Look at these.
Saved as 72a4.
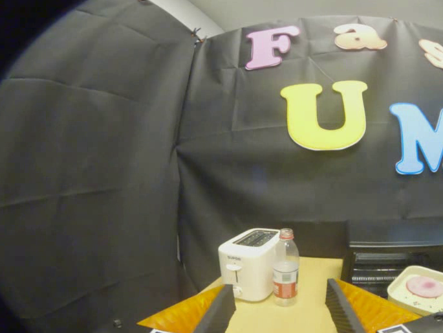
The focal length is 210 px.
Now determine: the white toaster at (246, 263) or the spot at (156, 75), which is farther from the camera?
the spot at (156, 75)
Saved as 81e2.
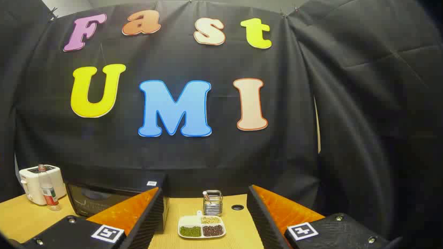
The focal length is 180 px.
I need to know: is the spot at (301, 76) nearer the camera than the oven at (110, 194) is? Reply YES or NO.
NO
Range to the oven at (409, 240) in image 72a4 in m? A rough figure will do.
roughly 0.27 meters
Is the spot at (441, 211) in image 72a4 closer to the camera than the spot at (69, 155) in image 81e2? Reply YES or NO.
YES
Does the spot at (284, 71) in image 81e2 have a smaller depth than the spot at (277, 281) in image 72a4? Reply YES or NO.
NO
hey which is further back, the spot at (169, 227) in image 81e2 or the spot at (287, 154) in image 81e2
the spot at (287, 154) in image 81e2
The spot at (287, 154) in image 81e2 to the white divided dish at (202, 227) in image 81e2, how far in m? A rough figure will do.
roughly 0.62 meters
